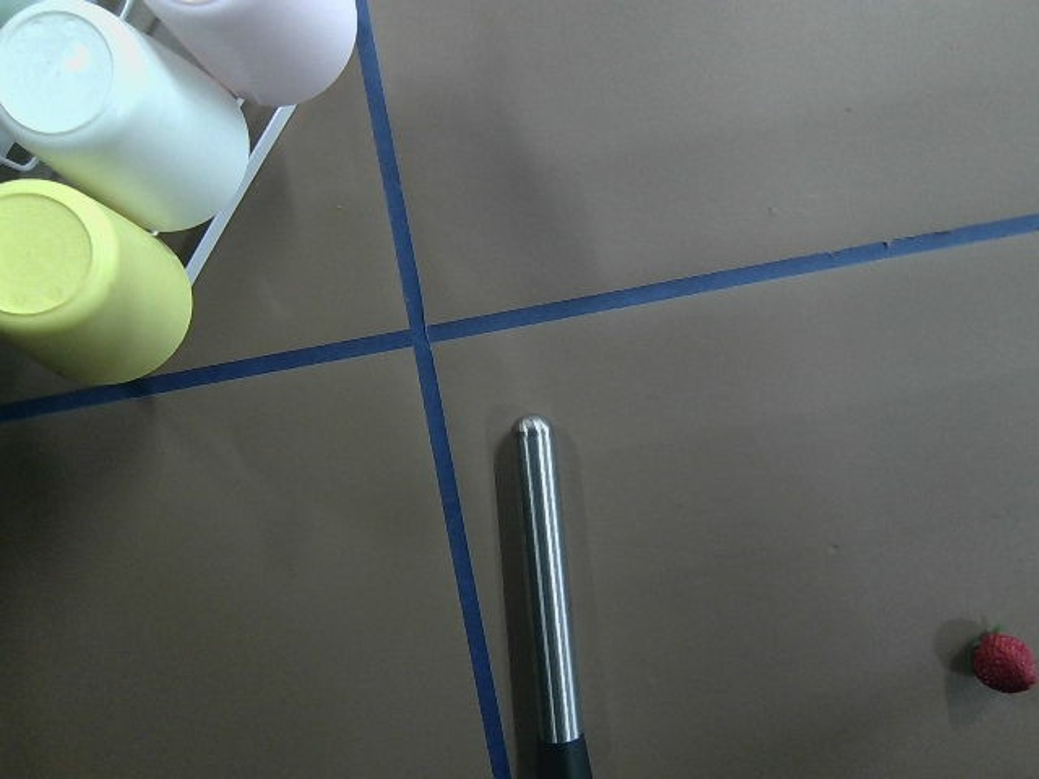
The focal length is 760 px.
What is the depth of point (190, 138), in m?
0.30
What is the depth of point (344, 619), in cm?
42.0
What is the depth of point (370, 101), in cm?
41.9
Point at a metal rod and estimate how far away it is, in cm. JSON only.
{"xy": [546, 555], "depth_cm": 40.5}
